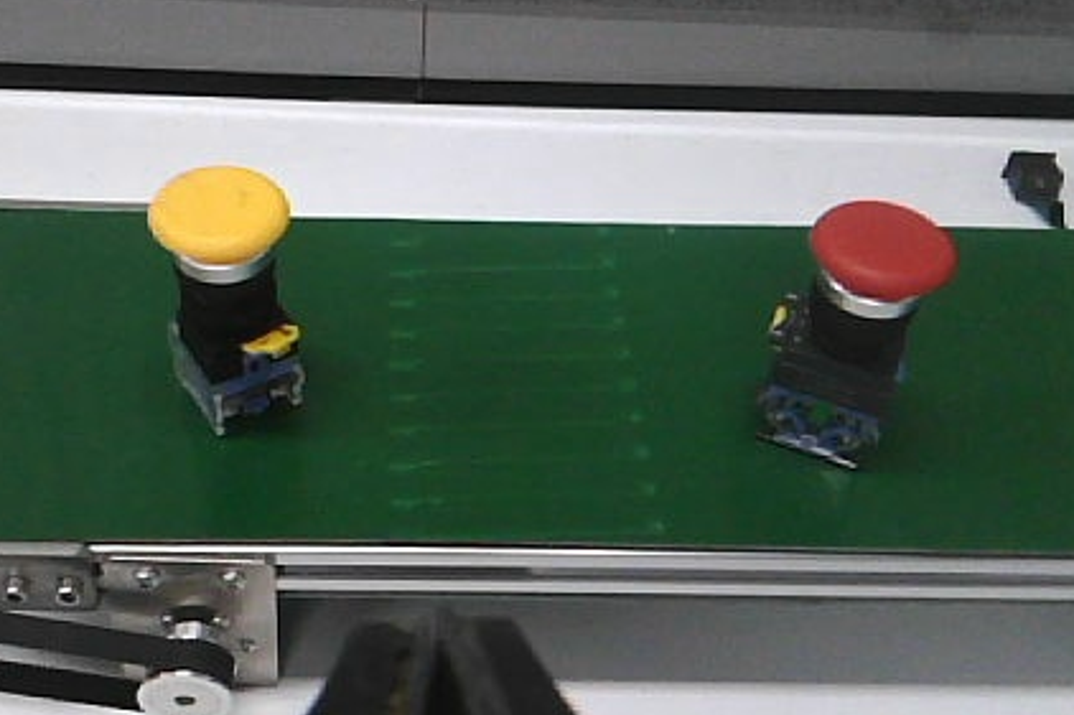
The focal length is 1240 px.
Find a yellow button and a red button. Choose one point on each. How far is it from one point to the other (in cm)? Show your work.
Yellow button: at (217, 217), depth ≈ 33.8 cm
Red button: at (879, 250), depth ≈ 35.0 cm
Gap in the image plane ≈ 18.3 cm
Depth gap = 35.0 − 33.8 = 1.2 cm
Distance = √(gap in the image plane² + depth gap²) = √(18.3² + 1.2²) = 18.3 cm
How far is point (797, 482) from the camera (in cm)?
37.4
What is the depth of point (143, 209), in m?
0.45
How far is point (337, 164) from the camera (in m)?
0.59
